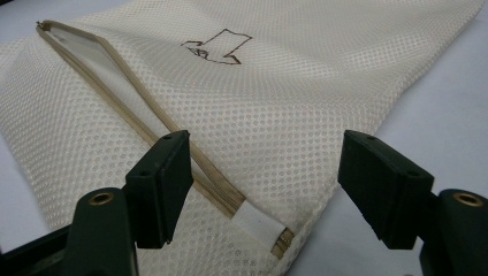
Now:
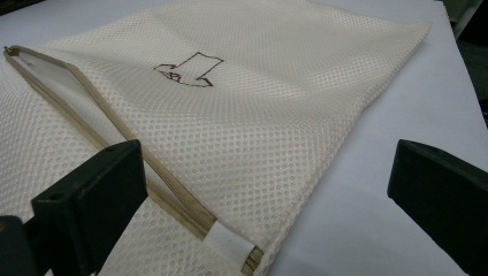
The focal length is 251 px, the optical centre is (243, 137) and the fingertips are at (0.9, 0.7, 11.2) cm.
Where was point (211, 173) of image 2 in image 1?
[241, 151]
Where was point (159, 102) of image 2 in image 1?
[188, 78]
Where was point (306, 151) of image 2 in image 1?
[341, 132]
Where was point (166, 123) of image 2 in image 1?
[195, 98]
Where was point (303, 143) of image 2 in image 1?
[337, 124]
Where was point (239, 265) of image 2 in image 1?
[269, 245]
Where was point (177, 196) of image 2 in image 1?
[206, 173]
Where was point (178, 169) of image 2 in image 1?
[207, 146]
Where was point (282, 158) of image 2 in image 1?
[315, 138]
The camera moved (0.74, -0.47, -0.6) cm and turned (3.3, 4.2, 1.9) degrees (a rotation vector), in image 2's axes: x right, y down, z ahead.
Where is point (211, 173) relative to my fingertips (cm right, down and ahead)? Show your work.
Same point in image 1: (241, 151)
Lens distortion: small
Without the rotation = (241, 151) rotated by (-3.3, -4.2, -1.9) degrees = (223, 166)
Shift in x = 223 - 211 = 12 px
Pixels from centre = 223 - 243 = -20 px
Depth = (focal length * move right - pixels from centre * move ahead) / shift = (251 * 0.74 - (-20) * (-0.6)) / 12 = (185.74 - 12) / 12 = 173.74 / 12 = 14.5 cm
Right of the camera = (x - centre x) * depth / focal length = (211 - 243) * 14.5 / 251 = -1.8 cm
Down from the camera = (y - centre y) * depth / focal length = (173 - 137) * 14.5 / 251 = 2.1 cm
From the fingertips = (right, down, depth) - fingertips = (-1.8, 2.1, 14.5) - (0.9, 0.7, 11.2) = (-2.7, 1.4, 3.3) cm
Between the fingers? no
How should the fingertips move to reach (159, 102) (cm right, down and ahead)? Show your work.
Same point in image 1: (188, 78)
Lens distortion: small
Without the rotation = (188, 78) rotated by (-3.3, -4.2, -1.9) degrees = (167, 94)
Shift in x = 167 - 159 = 8 px, too small to triangulate
Depth by eye ≈ 17.5 cm
Right of the camera = (x - centre x) * depth / focal length = (159 - 243) * 17.5 / 251 = -5.9 cm
Down from the camera = (y - centre y) * depth / focal length = (102 - 137) * 17.5 / 251 = -2.4 cm
From the fingertips = (right, down, depth) - fingertips = (-5.9, -2.4, 17.5) - (0.9, 0.7, 11.2) = (-6.8, -3.1, 6.3) cm
Between the fingers? no
